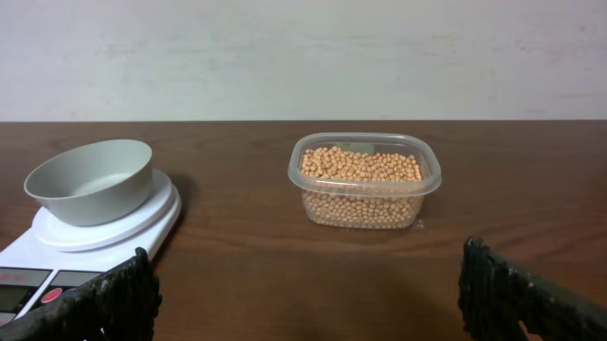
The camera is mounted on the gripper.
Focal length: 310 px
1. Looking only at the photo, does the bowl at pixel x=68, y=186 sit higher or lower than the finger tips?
The bowl at pixel x=68, y=186 is higher in the photo.
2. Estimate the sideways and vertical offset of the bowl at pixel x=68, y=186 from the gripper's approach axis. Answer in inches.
It's 11 in left and 4 in down in the gripper's frame.
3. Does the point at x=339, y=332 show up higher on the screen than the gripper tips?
No.
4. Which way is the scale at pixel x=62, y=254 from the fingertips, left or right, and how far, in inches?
Probably 9 in left.
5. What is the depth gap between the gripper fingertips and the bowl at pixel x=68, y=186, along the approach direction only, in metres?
Looks like 0.24 m.
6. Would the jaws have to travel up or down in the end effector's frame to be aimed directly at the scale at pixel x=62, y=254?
Move the gripper down.
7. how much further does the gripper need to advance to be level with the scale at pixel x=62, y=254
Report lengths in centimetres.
Still 17 cm.
